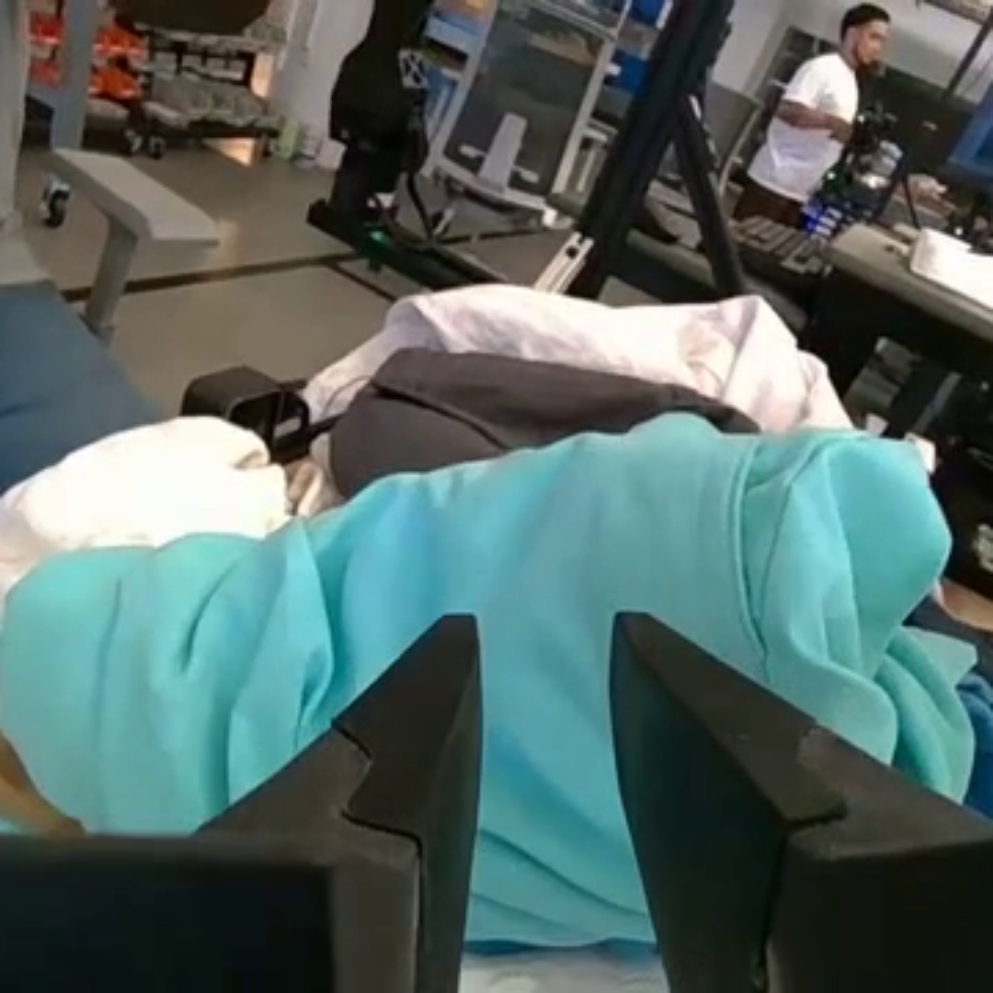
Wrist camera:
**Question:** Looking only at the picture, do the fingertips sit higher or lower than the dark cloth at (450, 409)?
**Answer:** Lower.

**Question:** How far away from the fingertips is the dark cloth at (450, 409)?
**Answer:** 35.4 cm.

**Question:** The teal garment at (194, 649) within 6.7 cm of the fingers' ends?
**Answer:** No.

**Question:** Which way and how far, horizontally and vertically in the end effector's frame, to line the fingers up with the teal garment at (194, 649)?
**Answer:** Left 8.0 cm; down 6.7 cm.

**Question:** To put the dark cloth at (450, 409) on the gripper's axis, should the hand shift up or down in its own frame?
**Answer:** Down.

